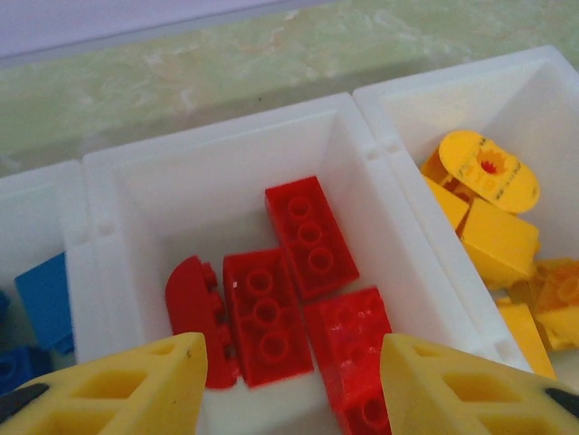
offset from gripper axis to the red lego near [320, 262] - right: 1.4cm; down: 4.1cm
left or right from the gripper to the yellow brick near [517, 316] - right
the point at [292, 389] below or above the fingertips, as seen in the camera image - below
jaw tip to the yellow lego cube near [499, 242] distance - 14.6cm
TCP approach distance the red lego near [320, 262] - 8.5cm
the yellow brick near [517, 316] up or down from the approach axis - down
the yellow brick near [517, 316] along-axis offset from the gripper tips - 6.1cm
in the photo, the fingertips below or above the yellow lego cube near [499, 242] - below
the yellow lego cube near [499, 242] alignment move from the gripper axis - right: 10.9cm; down: 3.1cm
